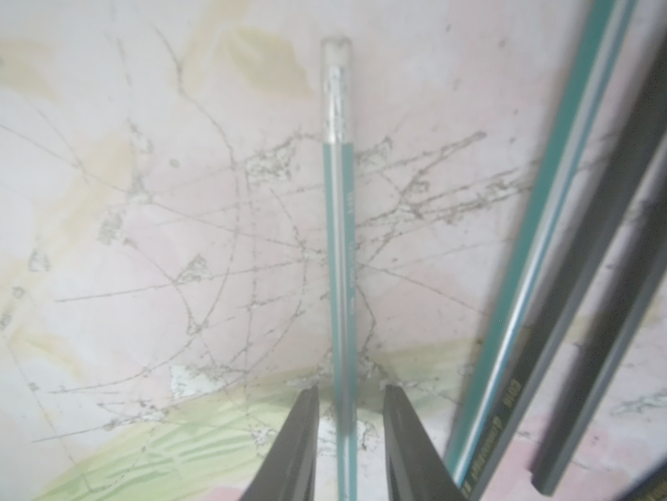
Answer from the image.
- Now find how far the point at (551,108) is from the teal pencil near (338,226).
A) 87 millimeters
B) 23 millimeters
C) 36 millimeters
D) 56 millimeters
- D
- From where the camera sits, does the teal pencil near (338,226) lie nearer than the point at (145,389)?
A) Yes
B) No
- A
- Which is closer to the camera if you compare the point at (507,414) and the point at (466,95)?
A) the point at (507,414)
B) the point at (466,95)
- B
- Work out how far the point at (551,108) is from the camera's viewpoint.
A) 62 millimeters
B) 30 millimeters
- A
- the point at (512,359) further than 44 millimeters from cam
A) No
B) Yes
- B
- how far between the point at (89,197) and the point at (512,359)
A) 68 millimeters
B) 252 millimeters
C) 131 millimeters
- C
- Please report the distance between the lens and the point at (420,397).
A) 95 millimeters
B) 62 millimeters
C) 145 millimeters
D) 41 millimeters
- A
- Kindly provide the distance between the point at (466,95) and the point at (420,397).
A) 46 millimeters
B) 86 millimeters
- B
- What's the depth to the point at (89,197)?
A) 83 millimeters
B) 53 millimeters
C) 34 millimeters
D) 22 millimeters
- A
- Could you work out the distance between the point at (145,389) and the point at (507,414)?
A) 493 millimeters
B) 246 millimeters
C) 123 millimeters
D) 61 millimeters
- C
